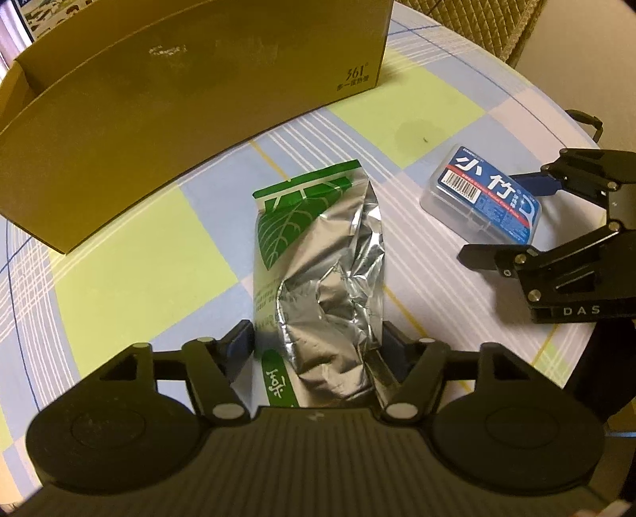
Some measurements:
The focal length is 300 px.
Q1. Find the foil pouch. Give the pixel, then the depth in centimeters.
A1. column 318, row 278, 12.9 centimetres

Q2. Looking at this photo, is point column 518, row 311 or point column 279, row 393 farther from where the picture was taken?
A2. Point column 518, row 311.

Q3. How far does the camera sit from point column 343, row 393? Answer in centimeters.
A3. Approximately 11.2 centimetres.

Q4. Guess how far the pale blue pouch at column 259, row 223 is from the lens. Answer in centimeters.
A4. This image doesn't seem to have a pale blue pouch in it.

